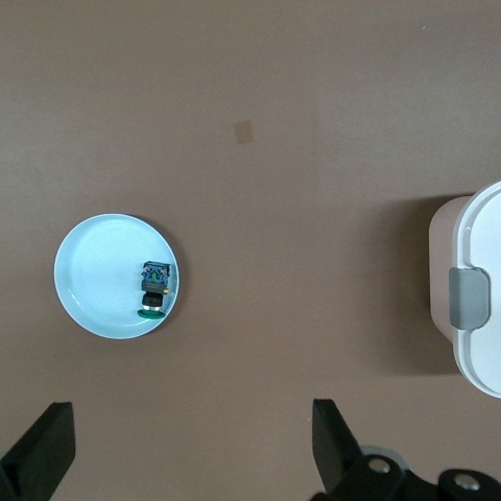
Is the width of the blue dish near column 98, row 288 small enough for fingers that open to 40 centimetres? Return a boolean.
Answer: true
Should the blue-and-green switch be slid right or left to be centred horizontally, assuming the camera doesn't move?
Answer: right
